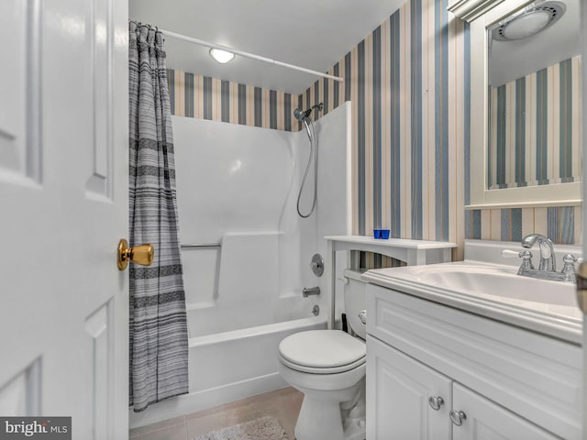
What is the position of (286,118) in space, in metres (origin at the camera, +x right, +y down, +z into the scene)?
(-0.06, -0.91, 2.60)

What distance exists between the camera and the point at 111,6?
0.53m

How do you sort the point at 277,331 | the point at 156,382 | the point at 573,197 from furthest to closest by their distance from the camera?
the point at 277,331 > the point at 156,382 > the point at 573,197

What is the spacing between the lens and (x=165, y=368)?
1418mm

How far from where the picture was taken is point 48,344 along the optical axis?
30 cm

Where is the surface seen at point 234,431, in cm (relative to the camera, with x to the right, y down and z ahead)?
(-28, 100, 136)

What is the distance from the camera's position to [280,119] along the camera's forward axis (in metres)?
2.57

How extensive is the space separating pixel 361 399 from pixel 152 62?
1942mm

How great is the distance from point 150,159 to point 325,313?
1.43 m

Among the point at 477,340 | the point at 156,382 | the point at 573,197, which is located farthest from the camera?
the point at 156,382

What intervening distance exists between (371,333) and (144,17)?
1999 millimetres

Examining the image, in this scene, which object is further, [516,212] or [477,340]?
[516,212]

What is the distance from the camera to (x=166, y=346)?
1.42 metres

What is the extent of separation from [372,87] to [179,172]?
147cm

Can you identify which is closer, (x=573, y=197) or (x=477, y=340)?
(x=477, y=340)

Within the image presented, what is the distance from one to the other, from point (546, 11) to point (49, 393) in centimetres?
160

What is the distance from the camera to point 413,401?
2.52 feet

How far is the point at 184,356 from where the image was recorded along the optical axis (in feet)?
4.80

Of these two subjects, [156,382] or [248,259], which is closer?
[156,382]

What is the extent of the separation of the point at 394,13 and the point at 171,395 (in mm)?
2316

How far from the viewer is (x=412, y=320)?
2.54 ft

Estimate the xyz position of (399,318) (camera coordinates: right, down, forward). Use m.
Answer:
(0.30, 0.28, 0.82)

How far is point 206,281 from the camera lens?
7.30 ft
